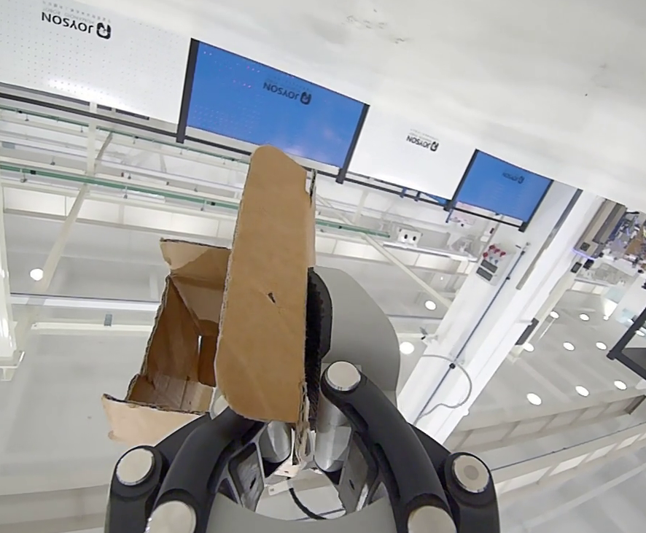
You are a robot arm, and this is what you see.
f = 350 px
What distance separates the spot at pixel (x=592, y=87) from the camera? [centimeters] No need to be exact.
around 11cm
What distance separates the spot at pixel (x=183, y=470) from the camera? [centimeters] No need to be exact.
around 7cm
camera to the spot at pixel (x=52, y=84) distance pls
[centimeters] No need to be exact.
around 197cm
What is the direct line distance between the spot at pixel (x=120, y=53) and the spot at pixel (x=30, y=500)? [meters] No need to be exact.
around 3.47m
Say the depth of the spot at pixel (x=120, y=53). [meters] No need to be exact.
around 1.97m
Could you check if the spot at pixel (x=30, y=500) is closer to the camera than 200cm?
no
